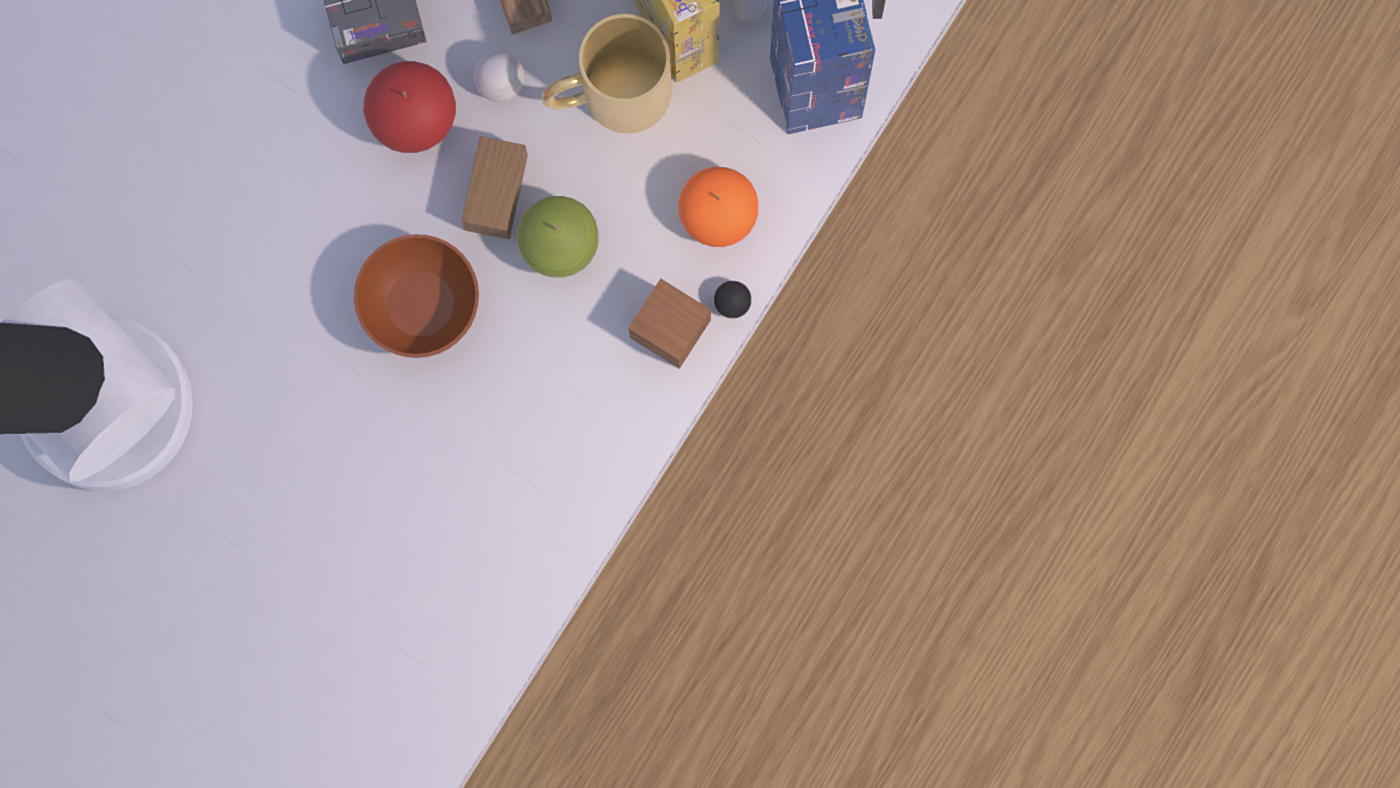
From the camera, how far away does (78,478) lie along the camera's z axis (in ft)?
8.085

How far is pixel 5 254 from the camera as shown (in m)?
2.624

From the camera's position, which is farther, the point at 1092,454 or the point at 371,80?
the point at 1092,454

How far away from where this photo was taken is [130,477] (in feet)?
8.402

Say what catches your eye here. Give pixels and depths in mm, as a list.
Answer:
- bowl (416, 296): 2613 mm
- block (670, 323): 2562 mm

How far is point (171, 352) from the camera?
2578 mm

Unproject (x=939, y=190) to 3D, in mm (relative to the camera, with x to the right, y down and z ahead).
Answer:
(257, -219, 3333)

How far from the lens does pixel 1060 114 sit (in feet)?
10.975

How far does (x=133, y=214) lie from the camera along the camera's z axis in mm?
2629

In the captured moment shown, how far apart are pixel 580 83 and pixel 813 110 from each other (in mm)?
194

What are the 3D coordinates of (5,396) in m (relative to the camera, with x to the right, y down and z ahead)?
(-0.498, 0.002, 2.224)

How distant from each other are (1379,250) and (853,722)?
2.487 feet

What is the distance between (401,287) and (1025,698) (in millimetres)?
960

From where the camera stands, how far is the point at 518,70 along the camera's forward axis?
8.568 feet

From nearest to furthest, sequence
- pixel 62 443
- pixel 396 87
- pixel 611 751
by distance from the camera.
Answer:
1. pixel 62 443
2. pixel 396 87
3. pixel 611 751

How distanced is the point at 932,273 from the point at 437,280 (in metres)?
0.848

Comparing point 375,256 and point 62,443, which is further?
point 375,256

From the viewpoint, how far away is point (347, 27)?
8.532 feet
